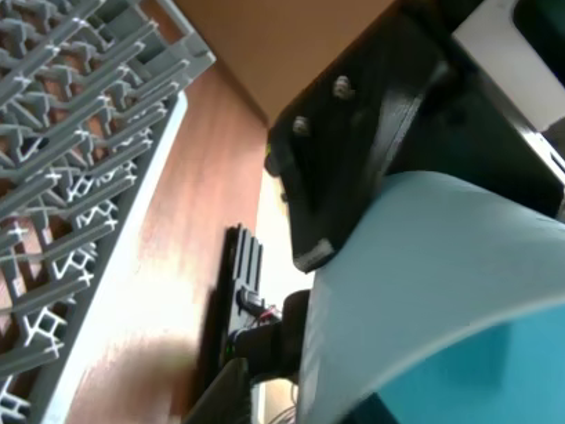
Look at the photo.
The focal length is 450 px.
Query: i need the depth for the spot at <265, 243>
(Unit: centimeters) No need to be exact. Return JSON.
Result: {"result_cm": 72}
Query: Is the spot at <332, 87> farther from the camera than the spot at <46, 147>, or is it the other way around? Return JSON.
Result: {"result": "spot at <46, 147>"}
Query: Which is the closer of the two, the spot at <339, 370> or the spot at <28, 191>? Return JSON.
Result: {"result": "spot at <339, 370>"}
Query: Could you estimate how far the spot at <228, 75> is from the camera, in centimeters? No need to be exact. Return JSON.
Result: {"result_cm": 84}
